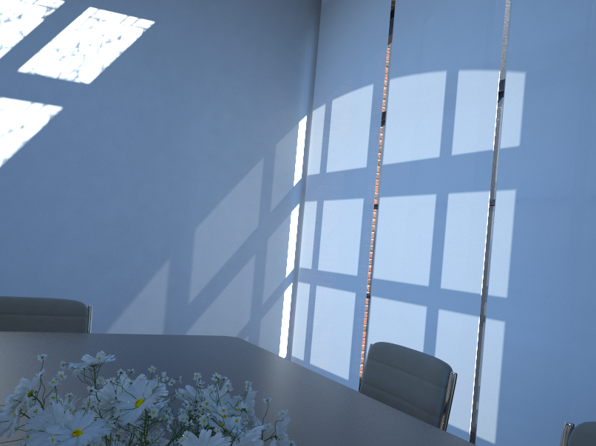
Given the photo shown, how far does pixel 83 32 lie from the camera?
540 centimetres

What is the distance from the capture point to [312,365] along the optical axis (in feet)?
18.8

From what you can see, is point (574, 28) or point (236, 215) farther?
point (236, 215)

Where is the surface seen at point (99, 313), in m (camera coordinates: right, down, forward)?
(-1.66, 0.76, 5.45)

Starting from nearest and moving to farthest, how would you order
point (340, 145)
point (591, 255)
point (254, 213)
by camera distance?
point (591, 255) → point (340, 145) → point (254, 213)

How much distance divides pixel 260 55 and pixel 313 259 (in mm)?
1951

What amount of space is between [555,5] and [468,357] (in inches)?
81.3

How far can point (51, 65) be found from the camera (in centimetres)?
529

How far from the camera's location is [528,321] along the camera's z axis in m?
3.56

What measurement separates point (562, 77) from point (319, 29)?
3259mm

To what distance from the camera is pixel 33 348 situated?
7.67 feet

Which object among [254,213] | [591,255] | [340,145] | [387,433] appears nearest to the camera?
[387,433]

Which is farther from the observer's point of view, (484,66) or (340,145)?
(340,145)

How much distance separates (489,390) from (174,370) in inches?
89.1

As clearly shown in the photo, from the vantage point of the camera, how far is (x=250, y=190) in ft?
19.8

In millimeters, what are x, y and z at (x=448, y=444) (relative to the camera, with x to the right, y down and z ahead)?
(361, 533, 1560)

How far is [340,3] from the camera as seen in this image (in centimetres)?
590

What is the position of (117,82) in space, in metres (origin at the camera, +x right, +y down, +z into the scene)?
(-1.51, -1.18, 5.52)

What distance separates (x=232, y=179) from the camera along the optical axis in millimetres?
5966

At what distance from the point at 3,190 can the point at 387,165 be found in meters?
2.99

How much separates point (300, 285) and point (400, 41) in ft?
7.76

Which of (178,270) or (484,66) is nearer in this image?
(484,66)

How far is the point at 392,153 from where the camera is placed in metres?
4.92
